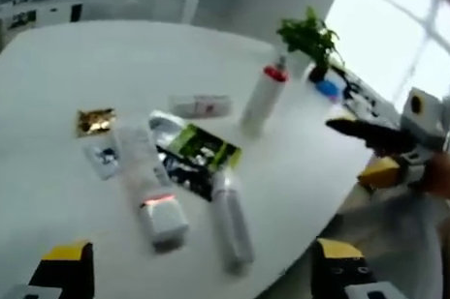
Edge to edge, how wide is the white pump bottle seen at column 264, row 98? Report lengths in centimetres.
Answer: roughly 4.1 centimetres
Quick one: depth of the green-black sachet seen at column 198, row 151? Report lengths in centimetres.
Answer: roughly 29.9 centimetres
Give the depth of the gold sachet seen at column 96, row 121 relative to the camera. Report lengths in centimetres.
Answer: roughly 28.7 centimetres
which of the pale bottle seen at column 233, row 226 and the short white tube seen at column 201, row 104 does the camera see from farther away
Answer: the short white tube
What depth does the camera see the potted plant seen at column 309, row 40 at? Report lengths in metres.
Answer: roughly 0.784 metres
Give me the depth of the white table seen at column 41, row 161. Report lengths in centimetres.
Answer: roughly 21.1 centimetres
